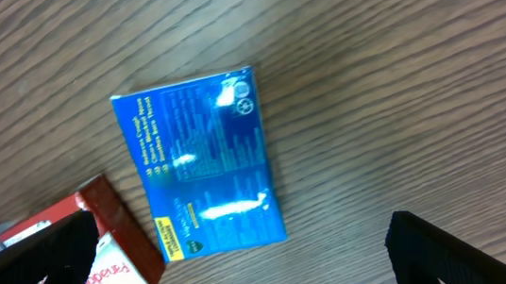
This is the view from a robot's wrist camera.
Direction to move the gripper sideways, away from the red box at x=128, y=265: right.
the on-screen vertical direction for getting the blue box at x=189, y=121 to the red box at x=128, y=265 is down
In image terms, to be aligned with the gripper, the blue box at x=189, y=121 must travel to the right.
